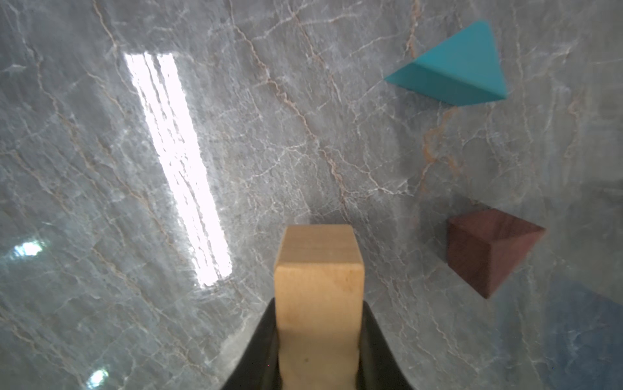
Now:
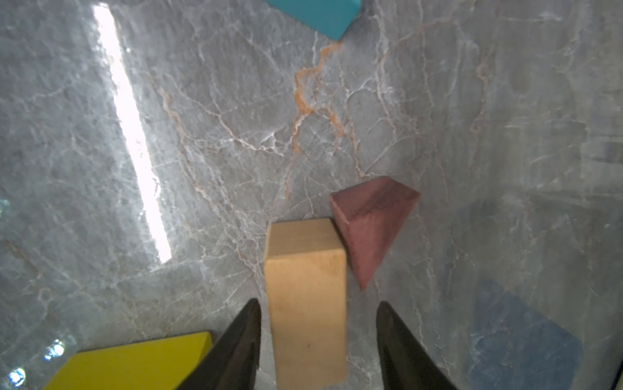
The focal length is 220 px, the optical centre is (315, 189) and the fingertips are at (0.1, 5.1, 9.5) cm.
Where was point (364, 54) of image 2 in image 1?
[476, 112]
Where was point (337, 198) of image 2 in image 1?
[461, 224]
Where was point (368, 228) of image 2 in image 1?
[504, 250]
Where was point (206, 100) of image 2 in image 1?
[360, 163]
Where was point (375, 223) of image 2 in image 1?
[510, 247]
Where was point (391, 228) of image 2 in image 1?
[522, 249]
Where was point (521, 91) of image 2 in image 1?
[609, 117]
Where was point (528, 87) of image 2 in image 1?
[615, 113]
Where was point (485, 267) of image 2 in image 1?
[580, 270]
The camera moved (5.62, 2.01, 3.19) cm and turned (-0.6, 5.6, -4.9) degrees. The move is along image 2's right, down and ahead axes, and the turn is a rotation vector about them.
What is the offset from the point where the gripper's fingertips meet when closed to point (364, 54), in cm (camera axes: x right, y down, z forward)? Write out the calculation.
Match in image 1: (476, 112)
Lens distortion: small
With the camera's turn undone = (476, 112) rotated by (0.6, -5.6, 4.9) degrees = (451, 127)
Parallax in x = 451 - 364 = 87 px
Pixels from centre = 451 - 315 = 136 px
Depth = (focal length × move right - pixels from centre × move ahead) / parallax = (220 × 5.62 - 136 × 3.19) / 87 = (1236.4 - 433.84) / 87 = 802.56 / 87 = 9.2 cm
Right of the camera ≈ 2.1 cm
Down from the camera ≈ -5.3 cm
From the fingertips = (right, down, depth) - fingertips = (2.1, -5.3, 9.2) - (0.1, 5.1, 9.5) = (2.0, -10.4, -0.3) cm
Between the fingers? no
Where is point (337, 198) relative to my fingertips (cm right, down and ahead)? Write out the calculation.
Match in image 1: (461, 224)
Lens distortion: small
With the camera's turn undone = (461, 224) rotated by (0.6, -5.6, 4.9) degrees = (428, 230)
Parallax in x = 428 - 337 = 91 px
Pixels from centre = 428 - 315 = 113 px
Depth = (focal length × move right - pixels from centre × move ahead) / parallax = (220 × 5.62 - 113 × 3.19) / 91 = (1236.4 - 360.47) / 91 = 875.93 / 91 = 9.6 cm
Right of the camera = (x - centre x) × depth / focal length = (337 - 315) × 9.6 / 220 = 1.0 cm
Down from the camera = (y - centre y) × depth / focal length = (198 - 189) × 9.6 / 220 = 0.4 cm
From the fingertips = (right, down, depth) - fingertips = (1.0, 0.4, 9.6) - (0.1, 5.1, 9.5) = (0.9, -4.7, 0.1) cm
Between the fingers? no
